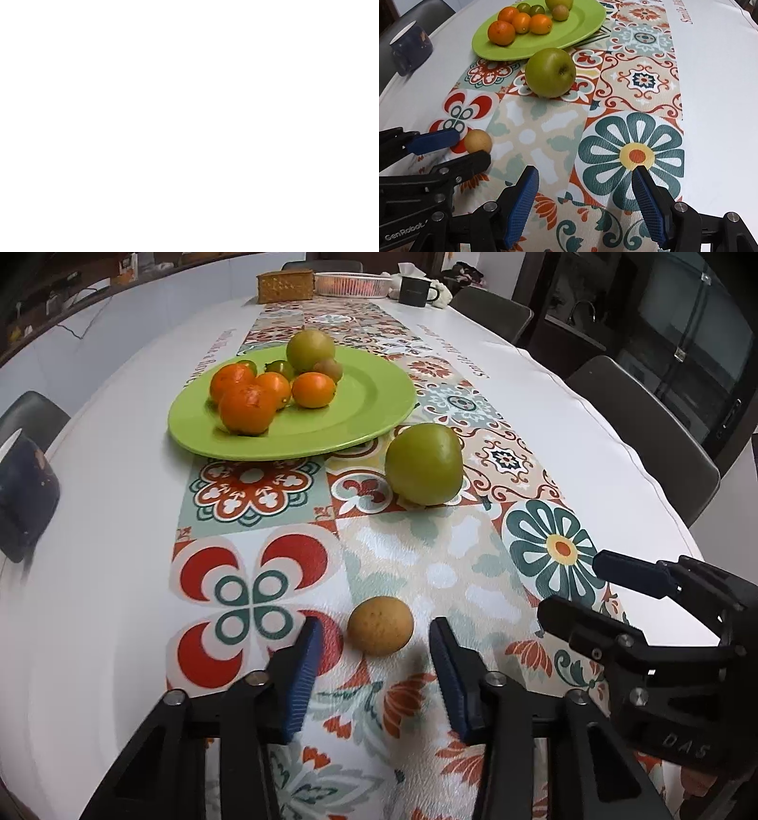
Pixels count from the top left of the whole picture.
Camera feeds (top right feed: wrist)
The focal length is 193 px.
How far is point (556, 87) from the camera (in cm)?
17.0
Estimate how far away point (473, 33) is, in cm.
31.3
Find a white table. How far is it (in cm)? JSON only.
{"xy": [739, 90], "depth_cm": 18.8}
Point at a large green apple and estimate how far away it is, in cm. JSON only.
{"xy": [550, 73], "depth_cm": 16.2}
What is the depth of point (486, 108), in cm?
19.3
